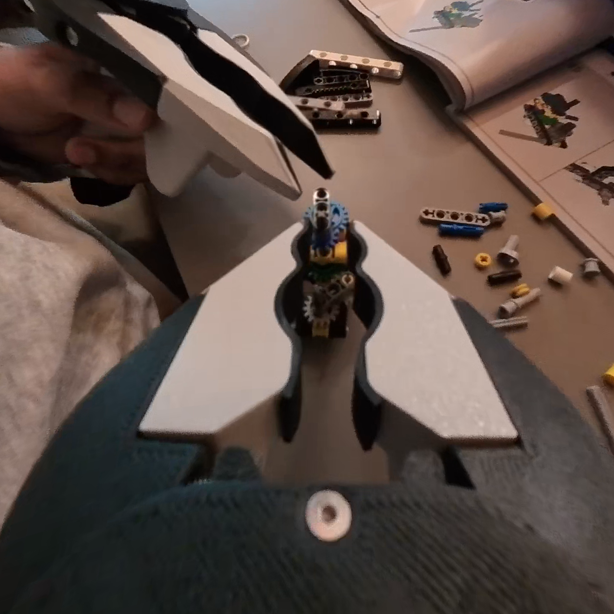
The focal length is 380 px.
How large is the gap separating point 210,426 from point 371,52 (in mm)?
293

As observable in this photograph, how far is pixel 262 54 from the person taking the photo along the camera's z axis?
0.27 metres

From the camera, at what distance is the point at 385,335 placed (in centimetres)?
8.4

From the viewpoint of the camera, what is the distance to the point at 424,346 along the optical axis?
8.1cm

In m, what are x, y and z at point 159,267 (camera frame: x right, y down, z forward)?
(-0.087, -0.026, 0.229)

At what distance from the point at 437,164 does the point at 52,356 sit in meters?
0.22

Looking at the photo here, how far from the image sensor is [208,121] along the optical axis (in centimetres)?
13.9

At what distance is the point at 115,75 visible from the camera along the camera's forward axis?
0.448 feet

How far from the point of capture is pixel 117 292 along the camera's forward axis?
0.21 meters

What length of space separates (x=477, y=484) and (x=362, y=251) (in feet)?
0.23

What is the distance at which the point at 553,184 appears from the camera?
204mm

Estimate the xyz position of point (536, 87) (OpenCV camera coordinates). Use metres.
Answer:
(0.156, -0.149, 0.227)

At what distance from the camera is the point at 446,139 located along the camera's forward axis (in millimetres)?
227

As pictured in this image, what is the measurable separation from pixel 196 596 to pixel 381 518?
0.02m

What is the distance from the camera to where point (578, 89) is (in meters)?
0.22

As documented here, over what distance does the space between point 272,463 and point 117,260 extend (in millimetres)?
141

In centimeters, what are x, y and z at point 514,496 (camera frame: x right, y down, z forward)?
(3.1, 2.7, 5.8)

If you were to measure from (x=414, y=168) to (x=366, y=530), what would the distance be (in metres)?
0.21
